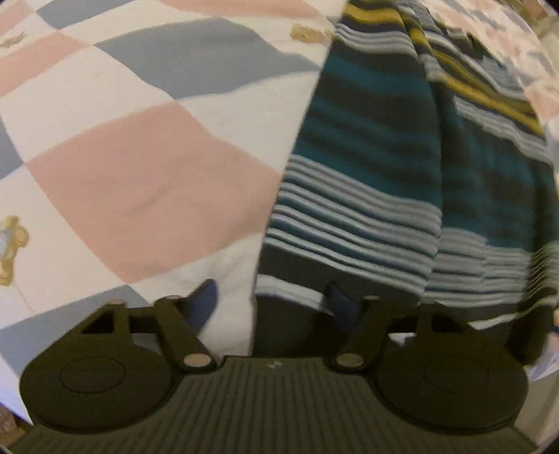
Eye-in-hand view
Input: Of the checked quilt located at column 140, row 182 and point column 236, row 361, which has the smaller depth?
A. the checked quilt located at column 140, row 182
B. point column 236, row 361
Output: B
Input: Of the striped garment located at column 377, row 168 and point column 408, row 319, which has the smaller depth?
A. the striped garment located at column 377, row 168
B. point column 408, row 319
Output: B
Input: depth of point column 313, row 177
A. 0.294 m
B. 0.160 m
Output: B
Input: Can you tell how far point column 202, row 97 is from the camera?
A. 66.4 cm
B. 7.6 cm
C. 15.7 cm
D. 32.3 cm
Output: C
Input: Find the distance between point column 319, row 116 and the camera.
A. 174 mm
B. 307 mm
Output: A
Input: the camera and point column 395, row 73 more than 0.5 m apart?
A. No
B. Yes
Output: A
